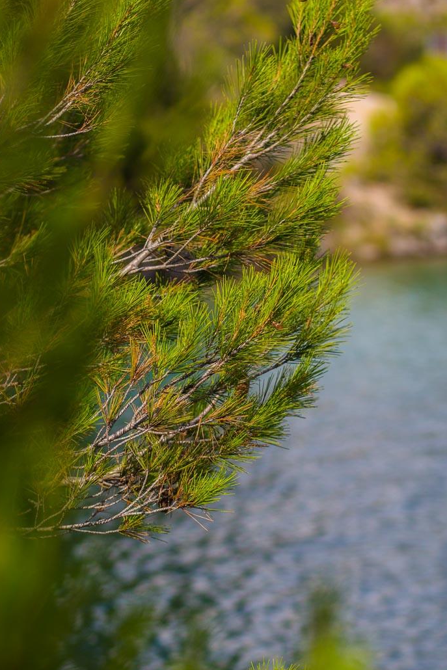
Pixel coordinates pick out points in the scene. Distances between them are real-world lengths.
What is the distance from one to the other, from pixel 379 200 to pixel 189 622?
2910 cm

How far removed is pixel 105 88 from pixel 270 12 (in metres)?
44.8

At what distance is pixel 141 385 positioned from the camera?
12.0 ft

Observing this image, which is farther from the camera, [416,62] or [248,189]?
[416,62]

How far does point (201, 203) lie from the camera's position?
10.9ft

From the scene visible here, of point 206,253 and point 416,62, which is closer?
point 206,253

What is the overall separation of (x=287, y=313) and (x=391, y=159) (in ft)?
119

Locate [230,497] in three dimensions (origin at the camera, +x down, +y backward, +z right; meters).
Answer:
(2.09, -14.87, 0.09)

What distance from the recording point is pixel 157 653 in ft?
32.0

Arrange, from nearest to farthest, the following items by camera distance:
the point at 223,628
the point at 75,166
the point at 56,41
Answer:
the point at 56,41 < the point at 75,166 < the point at 223,628

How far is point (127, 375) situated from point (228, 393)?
1.03 feet

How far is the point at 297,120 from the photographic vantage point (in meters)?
3.37

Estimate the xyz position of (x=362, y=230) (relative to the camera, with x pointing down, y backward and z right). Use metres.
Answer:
(-3.28, -35.68, 4.37)

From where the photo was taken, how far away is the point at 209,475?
3.39 metres

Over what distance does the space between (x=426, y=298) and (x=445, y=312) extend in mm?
1755

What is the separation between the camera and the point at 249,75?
3.32m

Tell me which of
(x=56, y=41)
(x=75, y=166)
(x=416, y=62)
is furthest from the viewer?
(x=416, y=62)

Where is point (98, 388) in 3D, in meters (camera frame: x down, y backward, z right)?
(0.16, -3.35, -0.36)

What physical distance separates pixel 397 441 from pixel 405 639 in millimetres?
6532

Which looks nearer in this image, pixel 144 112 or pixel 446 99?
pixel 144 112

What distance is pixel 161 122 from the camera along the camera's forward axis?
4.53 metres

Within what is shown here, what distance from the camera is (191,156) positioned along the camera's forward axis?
3.51 meters

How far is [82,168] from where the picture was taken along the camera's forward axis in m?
3.75
